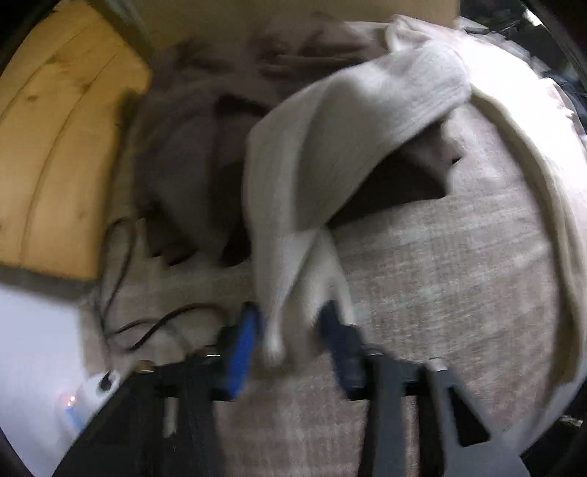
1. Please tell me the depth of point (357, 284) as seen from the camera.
Close to 13.6 cm.
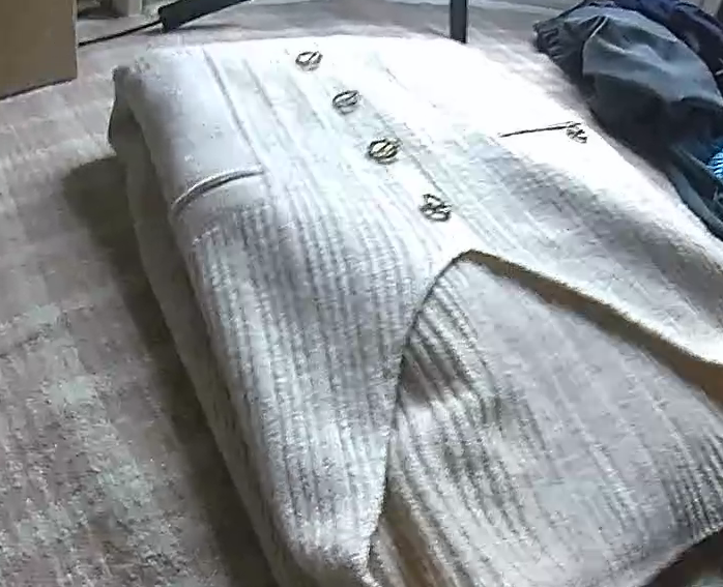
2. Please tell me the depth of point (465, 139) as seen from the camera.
Close to 23.6 cm.
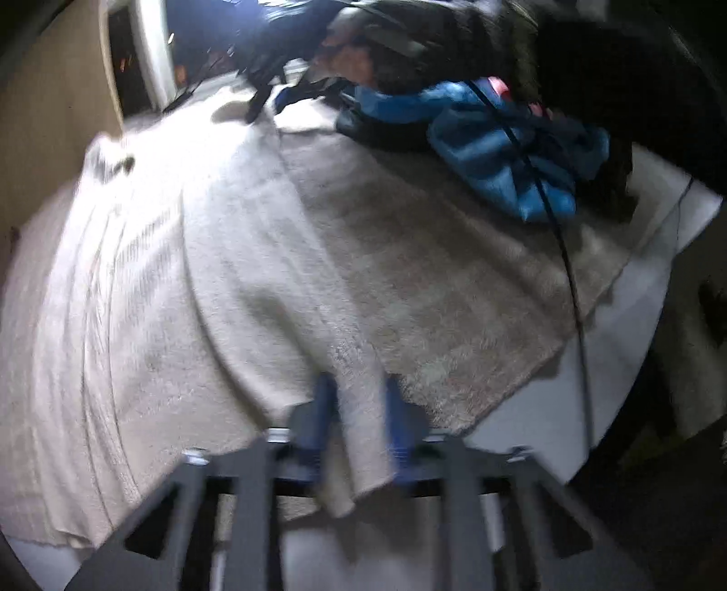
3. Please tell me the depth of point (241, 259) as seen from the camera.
Close to 14.8 cm.
